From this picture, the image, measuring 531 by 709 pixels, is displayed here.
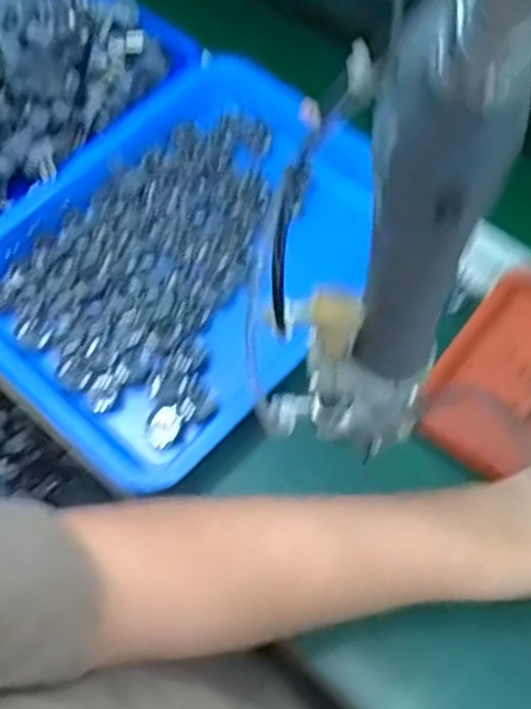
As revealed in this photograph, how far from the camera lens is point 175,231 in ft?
1.912

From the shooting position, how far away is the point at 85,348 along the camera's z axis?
533mm

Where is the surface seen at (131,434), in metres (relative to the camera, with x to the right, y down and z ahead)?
(-0.097, 0.060, 0.502)

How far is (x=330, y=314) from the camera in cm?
27.8

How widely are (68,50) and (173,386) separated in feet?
1.018

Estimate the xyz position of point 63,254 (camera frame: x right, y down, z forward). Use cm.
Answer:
(-16.4, -7.7, 57.9)

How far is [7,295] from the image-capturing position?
0.562 meters

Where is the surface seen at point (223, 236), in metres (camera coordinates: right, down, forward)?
(-0.034, -0.092, 0.578)

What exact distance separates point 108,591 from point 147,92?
47.3 centimetres

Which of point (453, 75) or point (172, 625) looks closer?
point (453, 75)

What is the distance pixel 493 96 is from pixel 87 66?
53.2 centimetres

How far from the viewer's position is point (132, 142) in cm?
61.2

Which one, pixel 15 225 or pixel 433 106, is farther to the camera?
pixel 15 225

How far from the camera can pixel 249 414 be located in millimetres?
479

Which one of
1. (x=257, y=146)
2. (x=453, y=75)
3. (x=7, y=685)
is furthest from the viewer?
(x=257, y=146)

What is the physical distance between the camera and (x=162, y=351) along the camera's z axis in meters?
0.527

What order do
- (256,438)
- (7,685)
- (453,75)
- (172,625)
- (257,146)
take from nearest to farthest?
1. (453,75)
2. (7,685)
3. (172,625)
4. (256,438)
5. (257,146)

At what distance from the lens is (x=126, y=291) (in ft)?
1.830

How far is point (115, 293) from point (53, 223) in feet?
0.278

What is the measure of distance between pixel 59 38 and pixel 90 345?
0.879 feet

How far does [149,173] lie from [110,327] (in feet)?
0.481

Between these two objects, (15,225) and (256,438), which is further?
(15,225)

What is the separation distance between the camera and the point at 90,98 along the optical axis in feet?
2.041
